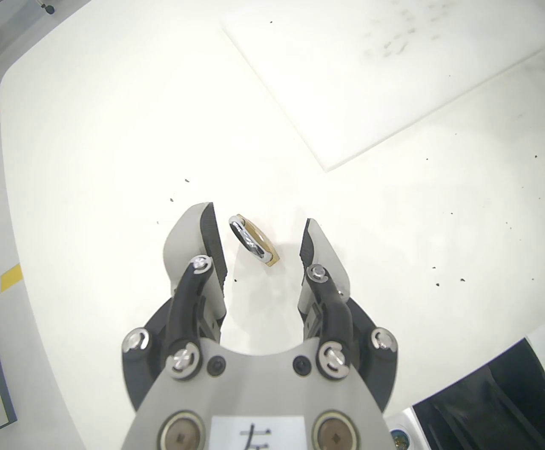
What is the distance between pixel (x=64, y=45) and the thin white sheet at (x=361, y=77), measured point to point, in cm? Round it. 38 cm
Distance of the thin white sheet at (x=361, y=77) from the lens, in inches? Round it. 7 in
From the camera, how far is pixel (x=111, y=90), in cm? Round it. 21 cm
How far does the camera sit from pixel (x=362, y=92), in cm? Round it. 18 cm
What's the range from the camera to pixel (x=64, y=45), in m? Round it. 0.24 m
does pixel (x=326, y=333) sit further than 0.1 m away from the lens No
